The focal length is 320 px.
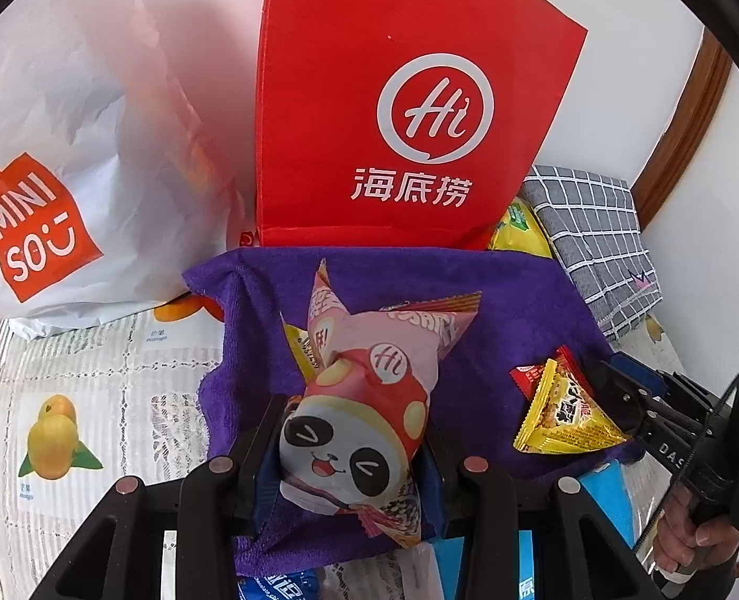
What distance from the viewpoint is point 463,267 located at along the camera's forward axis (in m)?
0.287

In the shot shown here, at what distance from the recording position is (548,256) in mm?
323

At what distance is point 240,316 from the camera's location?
196mm

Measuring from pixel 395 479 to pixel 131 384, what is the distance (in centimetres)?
19.7

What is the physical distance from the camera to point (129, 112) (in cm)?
10.4

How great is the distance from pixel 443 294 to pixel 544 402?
0.422 ft

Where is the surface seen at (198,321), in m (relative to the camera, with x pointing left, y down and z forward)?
(0.128, 0.015, 0.219)

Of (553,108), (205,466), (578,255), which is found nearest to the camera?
(205,466)

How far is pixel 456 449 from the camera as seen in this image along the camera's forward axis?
82 millimetres

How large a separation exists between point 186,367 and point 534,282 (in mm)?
326

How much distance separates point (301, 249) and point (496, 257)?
0.184 m

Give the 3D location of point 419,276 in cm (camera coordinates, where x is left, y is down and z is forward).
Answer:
(-4.3, -2.1, 27.7)

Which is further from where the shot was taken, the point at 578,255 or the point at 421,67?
the point at 578,255

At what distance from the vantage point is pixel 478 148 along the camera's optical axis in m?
0.214

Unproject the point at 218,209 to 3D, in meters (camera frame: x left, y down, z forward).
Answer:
(0.110, -0.069, 0.216)

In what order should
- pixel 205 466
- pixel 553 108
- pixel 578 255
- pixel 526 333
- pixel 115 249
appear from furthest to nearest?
pixel 578 255 > pixel 526 333 > pixel 553 108 > pixel 115 249 > pixel 205 466

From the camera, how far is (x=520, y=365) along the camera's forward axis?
0.253 meters

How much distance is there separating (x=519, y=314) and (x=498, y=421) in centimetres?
12.0

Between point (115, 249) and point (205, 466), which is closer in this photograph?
point (205, 466)

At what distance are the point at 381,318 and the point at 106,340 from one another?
0.225 m

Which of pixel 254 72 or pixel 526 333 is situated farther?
pixel 526 333

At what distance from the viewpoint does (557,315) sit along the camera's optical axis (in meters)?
0.296

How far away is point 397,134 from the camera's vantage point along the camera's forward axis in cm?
19.2
